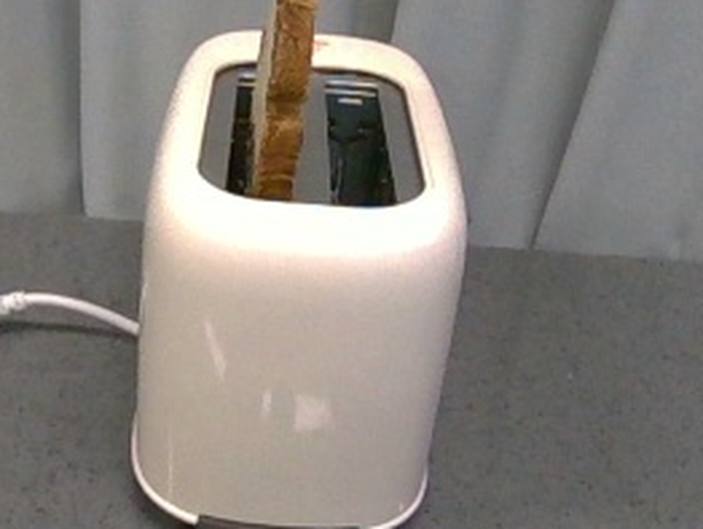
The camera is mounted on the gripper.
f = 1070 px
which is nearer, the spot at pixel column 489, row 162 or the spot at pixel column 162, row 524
The spot at pixel column 162, row 524 is in front.
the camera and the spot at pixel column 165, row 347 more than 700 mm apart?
No.
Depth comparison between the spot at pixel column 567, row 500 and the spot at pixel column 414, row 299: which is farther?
The more distant is the spot at pixel column 567, row 500.
